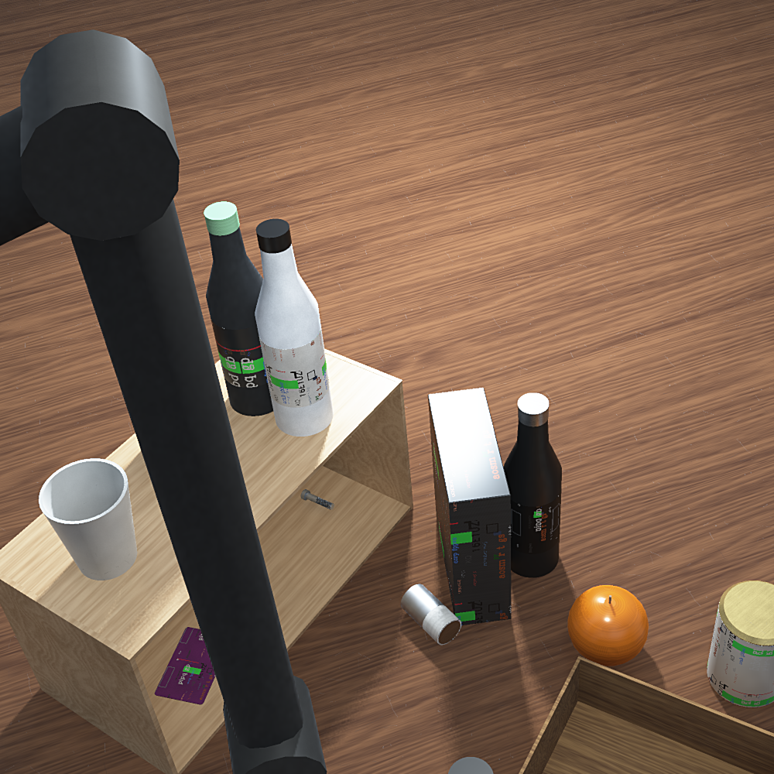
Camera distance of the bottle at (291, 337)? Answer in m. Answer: 1.08
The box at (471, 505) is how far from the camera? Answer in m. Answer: 1.09
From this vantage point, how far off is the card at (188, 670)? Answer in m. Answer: 1.19
